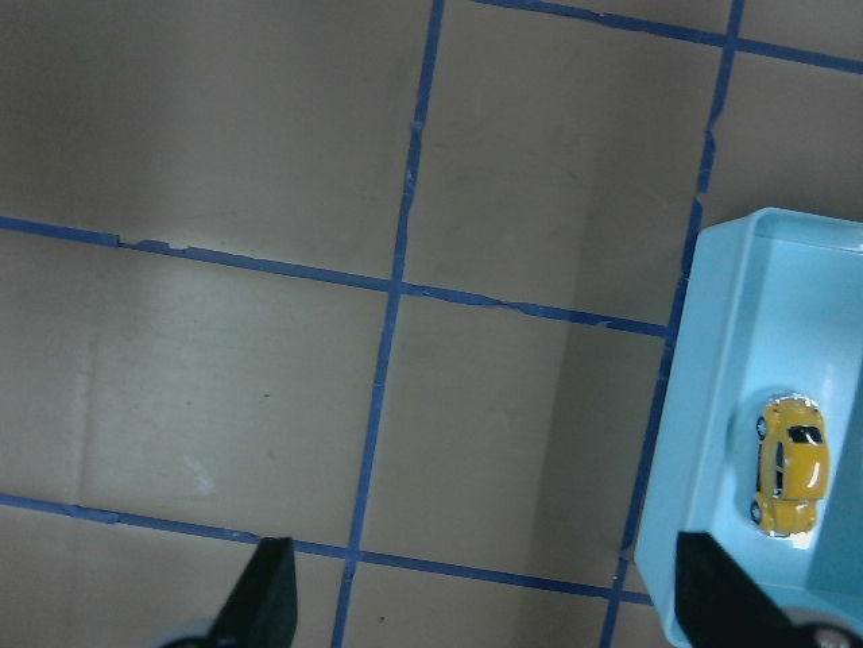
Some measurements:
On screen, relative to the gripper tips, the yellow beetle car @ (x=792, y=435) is higher.
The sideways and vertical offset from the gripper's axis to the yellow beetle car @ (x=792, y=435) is 10.8 in right and 2.7 in down.
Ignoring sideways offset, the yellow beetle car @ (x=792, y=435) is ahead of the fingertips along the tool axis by 13.4 in.
